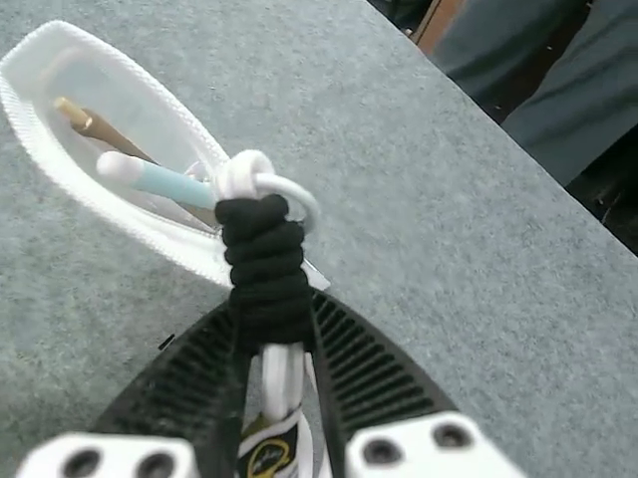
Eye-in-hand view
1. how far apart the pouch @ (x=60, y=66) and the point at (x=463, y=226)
approximately 13.7 inches
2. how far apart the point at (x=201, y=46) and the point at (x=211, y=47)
approximately 0.4 inches
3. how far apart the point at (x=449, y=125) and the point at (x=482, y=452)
approximately 17.0 inches
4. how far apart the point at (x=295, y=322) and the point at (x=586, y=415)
approximately 12.8 inches
